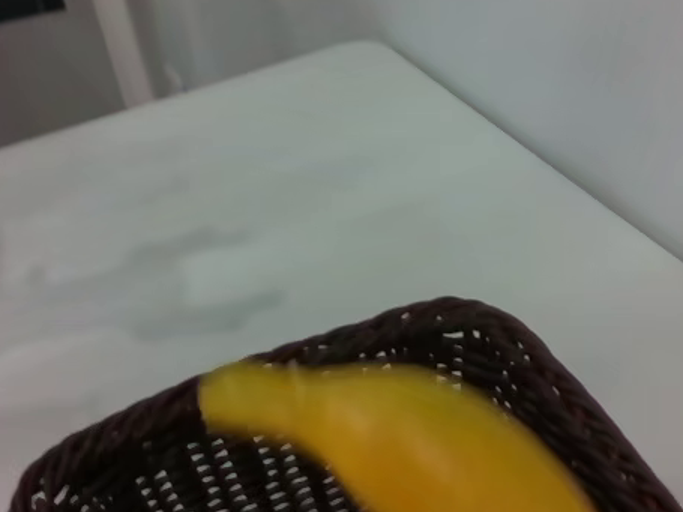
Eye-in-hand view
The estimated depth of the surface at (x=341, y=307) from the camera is 61 cm.
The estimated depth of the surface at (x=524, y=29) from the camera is 70 cm.
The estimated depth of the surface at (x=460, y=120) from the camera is 79 cm.
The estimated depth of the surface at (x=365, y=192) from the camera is 72 cm.
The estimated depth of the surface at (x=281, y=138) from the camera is 81 cm.
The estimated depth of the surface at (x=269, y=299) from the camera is 63 cm.
